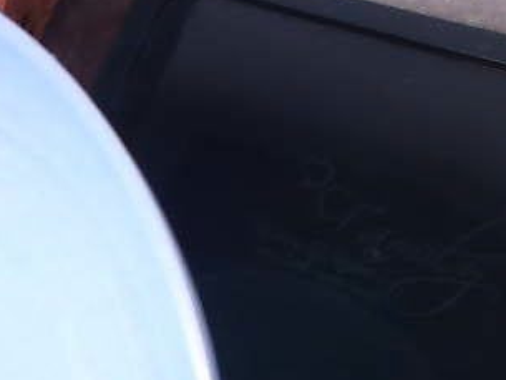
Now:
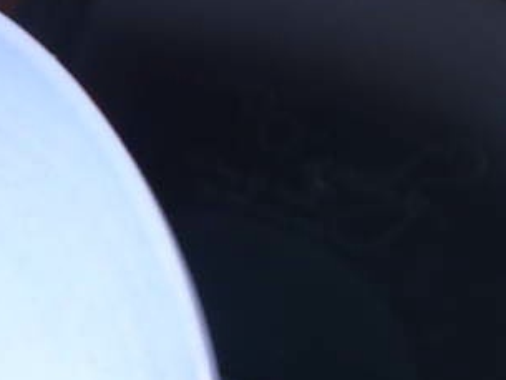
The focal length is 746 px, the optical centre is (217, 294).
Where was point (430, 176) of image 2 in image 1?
[482, 250]
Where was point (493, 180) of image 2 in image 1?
out of view
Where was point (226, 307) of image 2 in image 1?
[281, 368]
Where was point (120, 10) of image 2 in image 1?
[187, 85]
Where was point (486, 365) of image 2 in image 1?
out of view
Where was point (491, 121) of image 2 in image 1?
out of view
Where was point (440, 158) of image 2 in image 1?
[492, 233]
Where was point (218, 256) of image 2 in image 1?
[274, 318]
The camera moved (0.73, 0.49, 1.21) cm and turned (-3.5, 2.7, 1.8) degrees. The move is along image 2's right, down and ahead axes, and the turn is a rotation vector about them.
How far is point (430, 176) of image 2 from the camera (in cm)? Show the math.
Same point in image 1: (482, 250)
Lens distortion: small
With the camera's turn undone = (482, 250) rotated by (3.5, -2.7, -1.8) degrees = (442, 197)
Parallax in y = 197 − 176 = 21 px
Pixels from centre = 197 − 294 = -97 px
Depth = (focal length × move down − pixels from centre × move ahead) / parallax = (746 × 0.49 − (-97) × 1.21) / 21 = (365.54 − (-117.37)) / 21 = 482.91 / 21 = 23.0 cm
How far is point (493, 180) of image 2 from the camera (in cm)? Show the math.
Same point in image 1: out of view, so can't triangulate
Depth by eye ≈ 22.2 cm
